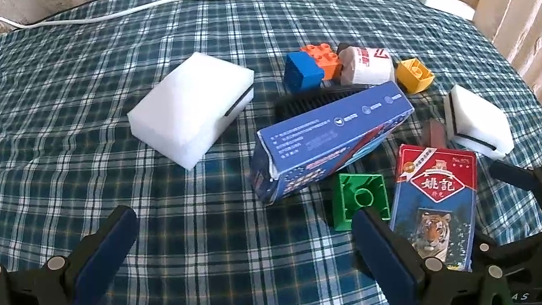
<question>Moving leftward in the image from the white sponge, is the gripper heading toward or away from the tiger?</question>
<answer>Away from.</answer>
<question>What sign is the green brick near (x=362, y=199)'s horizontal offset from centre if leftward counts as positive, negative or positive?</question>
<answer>Negative.</answer>
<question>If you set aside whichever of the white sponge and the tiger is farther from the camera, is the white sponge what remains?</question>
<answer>No.</answer>
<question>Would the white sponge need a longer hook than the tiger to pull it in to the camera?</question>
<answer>Yes.</answer>
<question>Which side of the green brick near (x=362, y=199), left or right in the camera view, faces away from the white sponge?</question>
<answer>Right.</answer>
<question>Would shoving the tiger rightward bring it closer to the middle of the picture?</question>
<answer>No.</answer>
